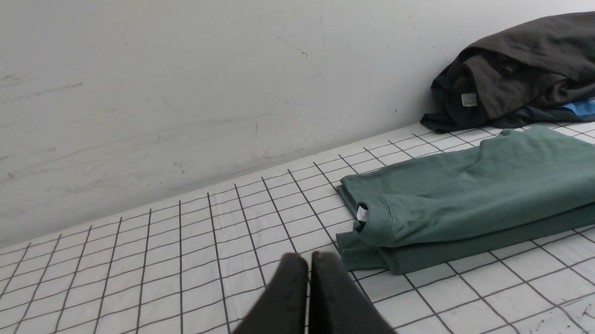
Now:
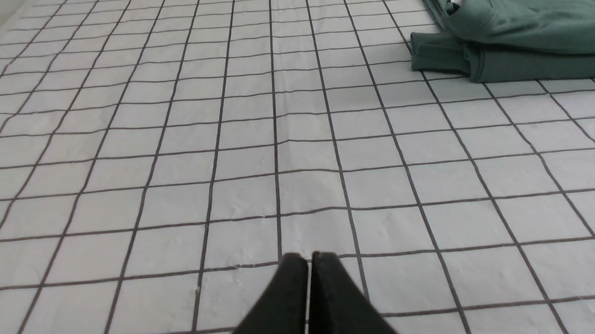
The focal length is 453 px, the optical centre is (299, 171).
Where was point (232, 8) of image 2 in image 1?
[180, 235]
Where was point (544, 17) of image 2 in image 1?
[433, 214]
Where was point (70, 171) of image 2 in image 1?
out of view
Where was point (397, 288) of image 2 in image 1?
out of view
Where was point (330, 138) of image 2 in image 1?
out of view
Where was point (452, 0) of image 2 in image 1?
[358, 216]
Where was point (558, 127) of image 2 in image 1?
[472, 309]
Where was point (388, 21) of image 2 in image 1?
[316, 223]
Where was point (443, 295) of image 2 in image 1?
out of view
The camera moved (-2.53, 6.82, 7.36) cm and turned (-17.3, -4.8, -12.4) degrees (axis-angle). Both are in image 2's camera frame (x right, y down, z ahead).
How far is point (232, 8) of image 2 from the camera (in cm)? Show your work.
Same point in image 1: (180, 235)
Lens distortion: small
Without the rotation = (180, 235) rotated by (17.3, 4.8, 12.4) degrees = (223, 75)
Shift in y = 75 - 8 = 67 px
Pixels from centre = 75 - 171 = -96 px
Depth = (focal length * move down - pixels from centre * move ahead) / shift = (453 * 6.82 - (-96) * 7.36) / 67 = (3089.46 - (-706.56)) / 67 = 3796.02 / 67 = 56.7 cm
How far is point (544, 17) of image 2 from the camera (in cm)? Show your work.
Same point in image 1: (433, 214)
Lens distortion: small
Without the rotation = (433, 214) rotated by (17.3, 4.8, 12.4) degrees = (479, 109)
Shift in y = 109 - 17 = 92 px
Pixels from centre = 109 - 171 = -62 px
Depth = (focal length * move down - pixels from centre * move ahead) / shift = (453 * 6.82 - (-62) * 7.36) / 92 = (3089.46 - (-456.32)) / 92 = 3545.78 / 92 = 38.5 cm
